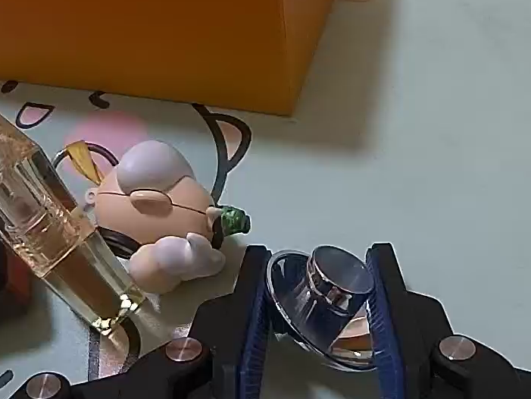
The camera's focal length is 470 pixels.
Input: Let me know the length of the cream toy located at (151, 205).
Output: 4.0 cm
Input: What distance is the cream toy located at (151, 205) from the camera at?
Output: 11.3 cm
